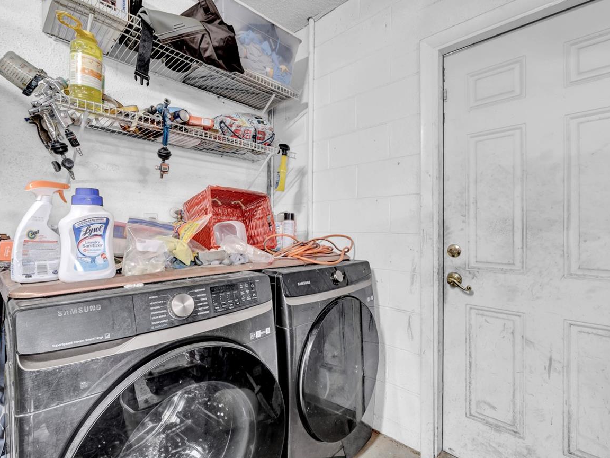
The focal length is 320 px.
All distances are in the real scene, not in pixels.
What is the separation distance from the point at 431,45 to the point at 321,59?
706 millimetres

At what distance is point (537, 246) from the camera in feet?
4.62

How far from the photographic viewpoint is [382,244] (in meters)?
1.77

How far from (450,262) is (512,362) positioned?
1.65ft

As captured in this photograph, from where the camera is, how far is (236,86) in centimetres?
183

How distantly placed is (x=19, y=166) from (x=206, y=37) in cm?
95

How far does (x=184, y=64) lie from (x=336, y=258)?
1242 millimetres

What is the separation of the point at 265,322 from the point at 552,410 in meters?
1.27

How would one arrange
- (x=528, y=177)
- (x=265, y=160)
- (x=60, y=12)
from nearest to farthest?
(x=60, y=12), (x=528, y=177), (x=265, y=160)

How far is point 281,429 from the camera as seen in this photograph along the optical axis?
3.29ft

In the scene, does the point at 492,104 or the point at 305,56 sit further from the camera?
the point at 305,56

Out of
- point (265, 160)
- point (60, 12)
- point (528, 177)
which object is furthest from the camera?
point (265, 160)

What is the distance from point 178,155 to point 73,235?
1056 mm

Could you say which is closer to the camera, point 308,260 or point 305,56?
point 308,260

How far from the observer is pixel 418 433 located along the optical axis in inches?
62.9

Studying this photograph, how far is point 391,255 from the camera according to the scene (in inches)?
68.0

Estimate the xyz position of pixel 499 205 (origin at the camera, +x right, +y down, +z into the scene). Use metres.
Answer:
(0.87, -0.10, 1.51)

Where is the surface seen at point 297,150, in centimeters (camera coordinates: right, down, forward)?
(-6, -52, 217)

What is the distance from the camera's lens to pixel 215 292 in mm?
896

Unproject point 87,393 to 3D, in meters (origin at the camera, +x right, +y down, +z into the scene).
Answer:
(-0.47, 0.35, 0.64)

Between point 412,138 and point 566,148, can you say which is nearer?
point 566,148

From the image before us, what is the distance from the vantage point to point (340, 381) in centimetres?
130

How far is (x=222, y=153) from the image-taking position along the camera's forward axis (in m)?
1.95
